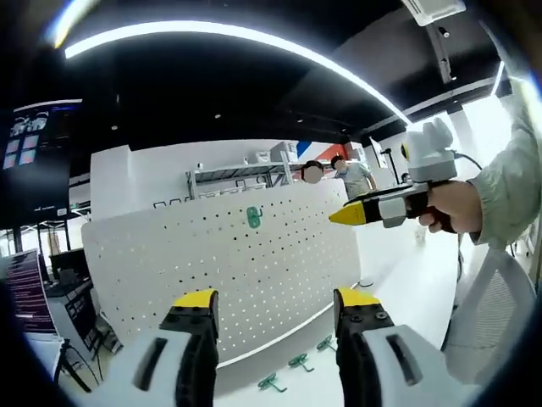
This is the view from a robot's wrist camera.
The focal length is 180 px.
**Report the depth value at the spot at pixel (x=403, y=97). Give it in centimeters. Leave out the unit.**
283.6

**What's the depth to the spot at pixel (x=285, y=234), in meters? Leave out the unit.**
0.411

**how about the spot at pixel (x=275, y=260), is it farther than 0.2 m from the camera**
yes

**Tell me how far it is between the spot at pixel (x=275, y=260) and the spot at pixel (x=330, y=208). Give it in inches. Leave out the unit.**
9.1

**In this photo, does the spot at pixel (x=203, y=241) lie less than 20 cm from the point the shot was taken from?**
no

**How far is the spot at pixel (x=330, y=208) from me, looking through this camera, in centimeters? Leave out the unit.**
50.7

